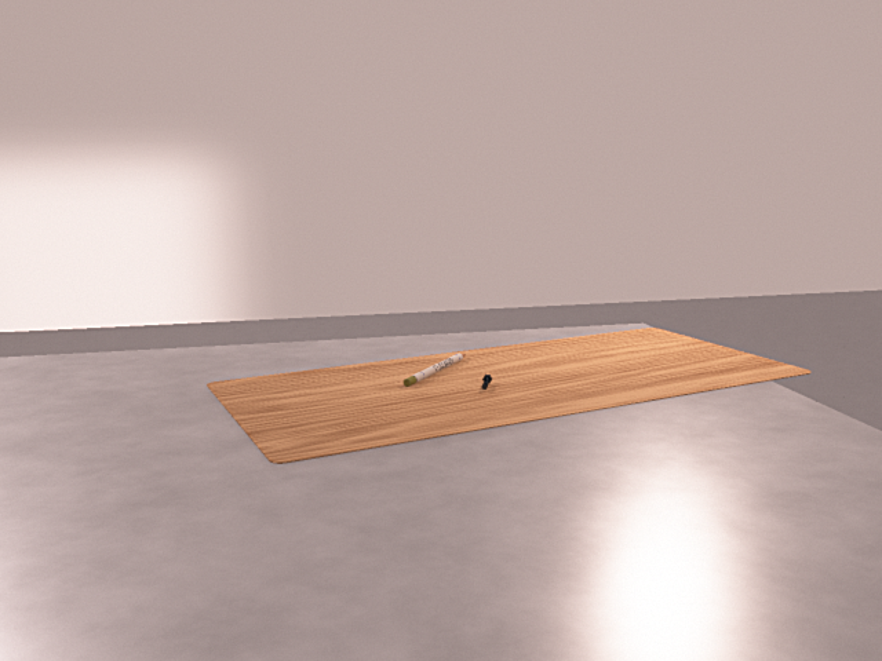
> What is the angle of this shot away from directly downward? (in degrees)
78°
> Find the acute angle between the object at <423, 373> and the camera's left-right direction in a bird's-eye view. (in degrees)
63°
